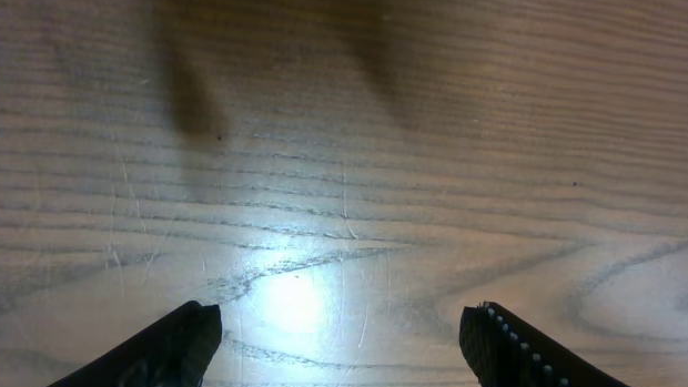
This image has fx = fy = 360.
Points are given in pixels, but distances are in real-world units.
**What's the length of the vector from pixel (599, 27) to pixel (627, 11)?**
1.4 cm.

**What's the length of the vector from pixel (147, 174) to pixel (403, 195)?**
10.5 cm.

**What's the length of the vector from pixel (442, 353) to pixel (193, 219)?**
15.3 cm.

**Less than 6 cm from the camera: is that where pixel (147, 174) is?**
No.

